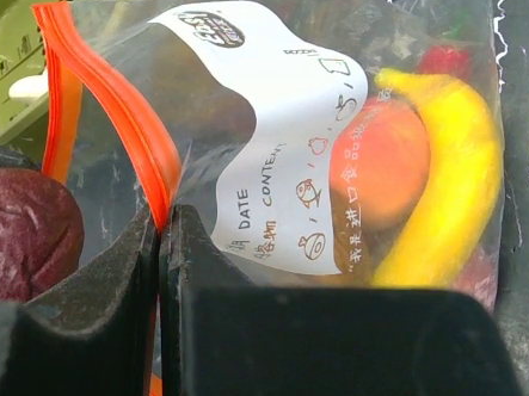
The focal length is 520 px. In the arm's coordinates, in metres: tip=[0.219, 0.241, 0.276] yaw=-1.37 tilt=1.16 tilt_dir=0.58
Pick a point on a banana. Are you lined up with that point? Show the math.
Banana: pixel (442, 230)
Spot straight below the gripper: (421, 221)
Offset right in the image ~ 0.036 m
Offset up in the image ~ -0.005 m
Image right, in the arm's axes = (cos(yaw), sin(yaw)) = (cos(-1.37), sin(-1.37)) = (0.199, -0.980)
Image up, in the arm's axes = (-sin(yaw), cos(yaw)) = (0.980, 0.199)
Move = offset right * image right + offset up * image up = 0.036 * (0.199, -0.980) + (-0.005) * (0.980, 0.199) = (0.002, -0.036) m
Target = tip + move = (0.219, 0.241) + (0.002, -0.036) = (0.221, 0.205) m
Distance to move = sqrt(0.002**2 + (-0.036)**2) = 0.036 m
Lined up (within 0.02 m)? 0.036 >= 0.02, so no
